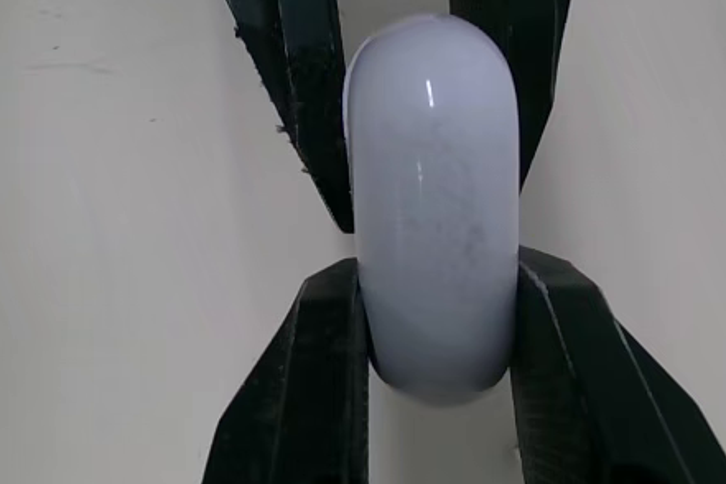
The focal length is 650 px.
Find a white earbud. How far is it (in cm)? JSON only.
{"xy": [430, 96], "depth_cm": 7.4}
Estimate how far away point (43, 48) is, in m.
0.186
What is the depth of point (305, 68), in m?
0.085
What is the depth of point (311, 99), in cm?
8.7
